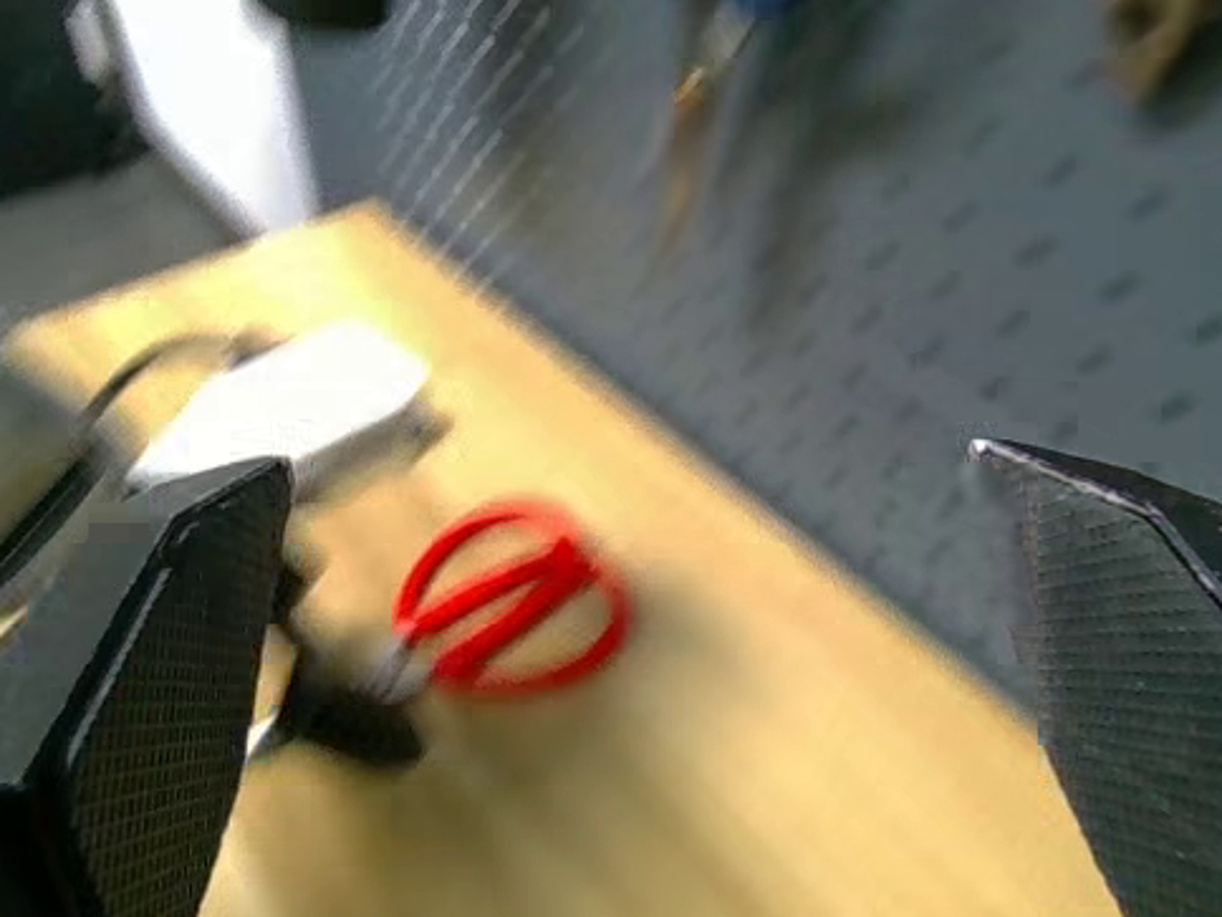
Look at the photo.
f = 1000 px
Operator: Can you estimate how wide the red-handled scissors located at (544, 579) actually is? Round it. Write numbers in words.
Robot: nine centimetres
Operator: Let me know the depth of the red-handled scissors located at (544, 579). Round it. Write numbers in words.
Robot: forty centimetres
